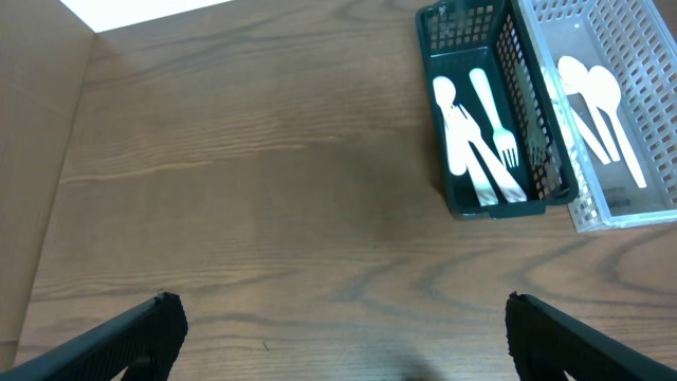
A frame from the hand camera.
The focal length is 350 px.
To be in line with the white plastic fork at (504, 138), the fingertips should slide eight inches to the right.
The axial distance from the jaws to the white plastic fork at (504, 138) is fourteen inches.
